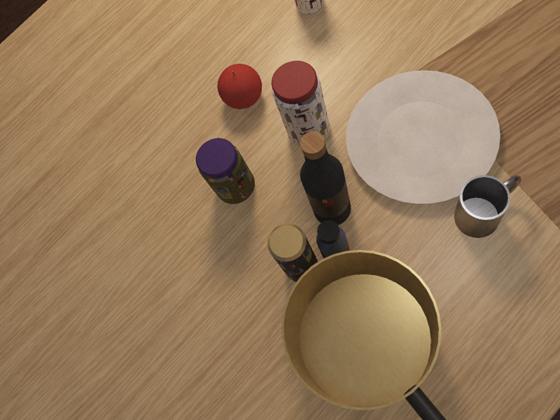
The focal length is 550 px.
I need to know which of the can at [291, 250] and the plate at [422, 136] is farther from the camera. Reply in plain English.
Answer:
It's the plate.
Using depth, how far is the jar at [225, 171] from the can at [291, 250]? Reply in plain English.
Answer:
Somewhere around 0.167m.
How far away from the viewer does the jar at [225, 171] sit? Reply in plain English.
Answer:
Close to 0.810m.
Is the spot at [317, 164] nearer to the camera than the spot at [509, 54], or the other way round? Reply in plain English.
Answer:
Closer: the spot at [317, 164]
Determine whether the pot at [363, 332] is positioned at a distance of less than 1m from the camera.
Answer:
yes
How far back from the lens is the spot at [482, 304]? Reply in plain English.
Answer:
It's about 0.788m away.
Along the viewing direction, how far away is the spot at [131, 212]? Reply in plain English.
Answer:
0.950m.
